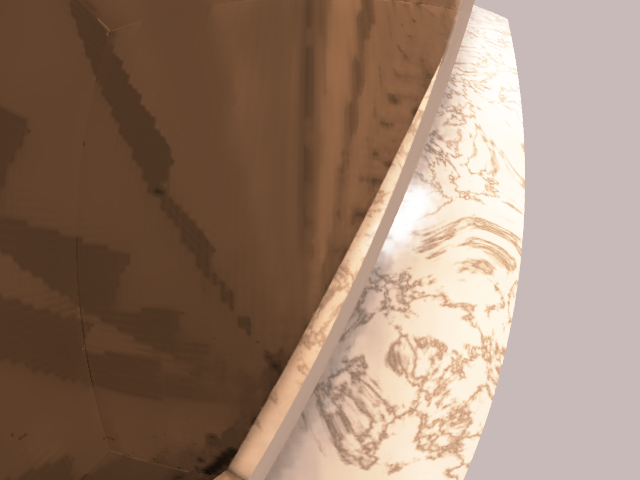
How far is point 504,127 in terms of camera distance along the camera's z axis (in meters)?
1.170

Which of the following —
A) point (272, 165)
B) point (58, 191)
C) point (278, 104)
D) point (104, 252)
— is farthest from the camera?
point (272, 165)

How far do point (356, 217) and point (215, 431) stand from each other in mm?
516

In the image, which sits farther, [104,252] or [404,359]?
[404,359]

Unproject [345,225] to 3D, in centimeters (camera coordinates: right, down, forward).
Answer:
(4.8, -2.7, 58.3)

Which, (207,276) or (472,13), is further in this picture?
(472,13)

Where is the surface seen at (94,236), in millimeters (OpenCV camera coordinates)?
(-72, -1, 81)

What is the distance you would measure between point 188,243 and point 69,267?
65 millimetres

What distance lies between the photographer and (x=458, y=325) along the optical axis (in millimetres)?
712

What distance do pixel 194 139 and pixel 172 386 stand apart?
15.6 centimetres

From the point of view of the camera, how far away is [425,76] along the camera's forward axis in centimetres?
92.3

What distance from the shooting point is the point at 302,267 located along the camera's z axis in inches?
15.28

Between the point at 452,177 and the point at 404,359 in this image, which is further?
the point at 452,177

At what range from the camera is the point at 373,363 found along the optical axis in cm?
66.2

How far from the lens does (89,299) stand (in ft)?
0.285

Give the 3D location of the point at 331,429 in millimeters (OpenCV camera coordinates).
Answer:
(25, 407, 582)

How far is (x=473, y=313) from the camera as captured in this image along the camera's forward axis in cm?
72.9

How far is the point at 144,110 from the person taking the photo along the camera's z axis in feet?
0.264

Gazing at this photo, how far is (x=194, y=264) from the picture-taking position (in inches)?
5.86

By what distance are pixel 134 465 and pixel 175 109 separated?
0.224 metres

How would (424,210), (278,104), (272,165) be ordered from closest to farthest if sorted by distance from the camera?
(278,104), (272,165), (424,210)

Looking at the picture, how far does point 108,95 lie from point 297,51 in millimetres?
113

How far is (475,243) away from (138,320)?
90.3cm
